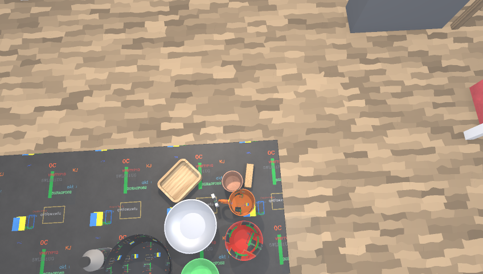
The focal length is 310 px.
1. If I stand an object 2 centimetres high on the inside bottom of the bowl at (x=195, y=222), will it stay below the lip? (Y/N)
Y
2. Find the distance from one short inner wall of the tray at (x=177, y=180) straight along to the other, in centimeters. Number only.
12
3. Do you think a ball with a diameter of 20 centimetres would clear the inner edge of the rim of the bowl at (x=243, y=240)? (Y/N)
N
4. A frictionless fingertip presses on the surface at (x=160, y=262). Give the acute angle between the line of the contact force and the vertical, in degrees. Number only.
0
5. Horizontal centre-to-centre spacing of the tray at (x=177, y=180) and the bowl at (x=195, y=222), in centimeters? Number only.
16
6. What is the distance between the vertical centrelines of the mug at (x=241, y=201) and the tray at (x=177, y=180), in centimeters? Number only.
24
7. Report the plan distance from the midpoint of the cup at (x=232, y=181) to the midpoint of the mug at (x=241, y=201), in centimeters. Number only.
8
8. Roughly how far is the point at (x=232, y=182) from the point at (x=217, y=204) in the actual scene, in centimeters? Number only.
11
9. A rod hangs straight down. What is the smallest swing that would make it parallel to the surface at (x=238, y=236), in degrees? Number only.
89
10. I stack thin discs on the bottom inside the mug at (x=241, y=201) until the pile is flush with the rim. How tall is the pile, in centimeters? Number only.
10
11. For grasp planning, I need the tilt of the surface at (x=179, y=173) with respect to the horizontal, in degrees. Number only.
0
